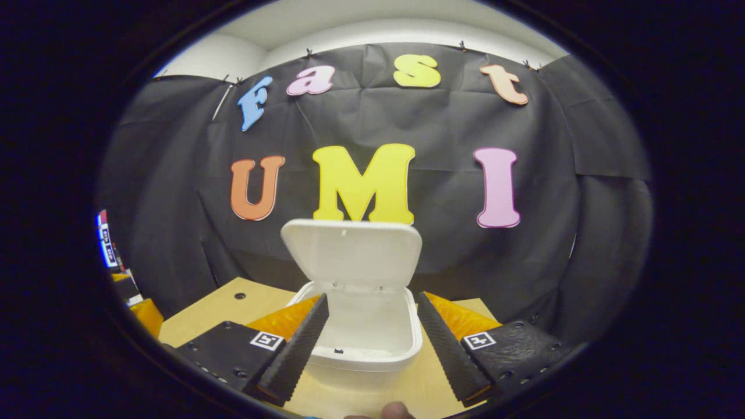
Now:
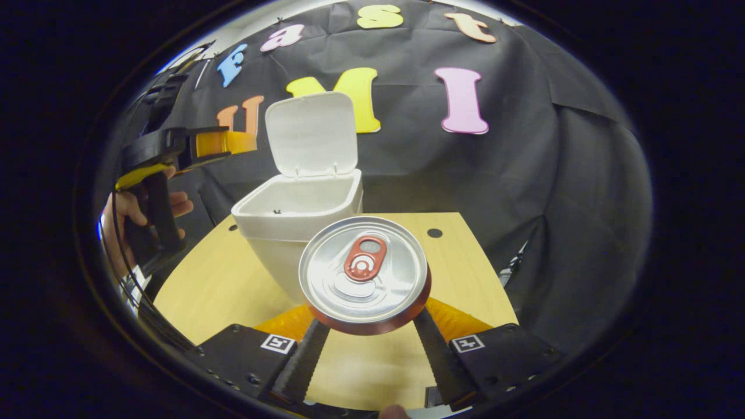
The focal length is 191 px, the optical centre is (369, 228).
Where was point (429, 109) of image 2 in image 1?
[465, 200]
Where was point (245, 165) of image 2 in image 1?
[256, 236]
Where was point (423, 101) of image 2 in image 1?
[459, 191]
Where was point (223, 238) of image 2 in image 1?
[229, 307]
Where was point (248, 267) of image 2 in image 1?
hidden
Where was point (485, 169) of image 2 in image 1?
[510, 257]
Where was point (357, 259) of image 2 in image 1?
out of view
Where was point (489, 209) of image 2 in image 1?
[509, 294]
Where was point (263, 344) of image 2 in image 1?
on the gripper
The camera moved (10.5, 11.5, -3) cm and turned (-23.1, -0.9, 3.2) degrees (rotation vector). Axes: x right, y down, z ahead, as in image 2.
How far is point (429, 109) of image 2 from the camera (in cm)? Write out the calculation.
Same point in image 1: (465, 200)
Lens distortion: too large to triangulate
Depth by eye ≈ 48.0 cm
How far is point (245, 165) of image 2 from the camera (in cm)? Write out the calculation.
Same point in image 1: (256, 236)
Lens distortion: too large to triangulate
Depth by eye ≈ 67.6 cm
